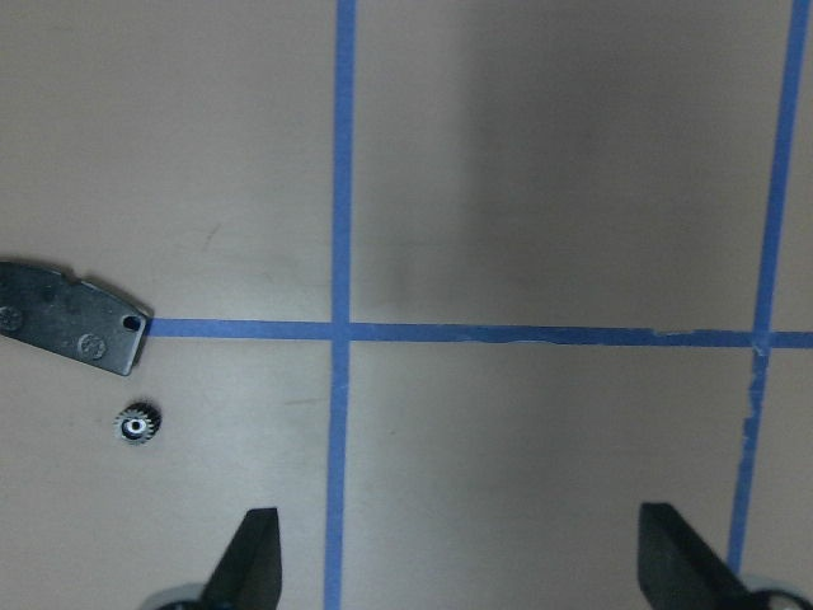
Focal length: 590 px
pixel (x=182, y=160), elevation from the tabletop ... 0.0 centimeters
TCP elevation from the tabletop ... 17.3 centimeters
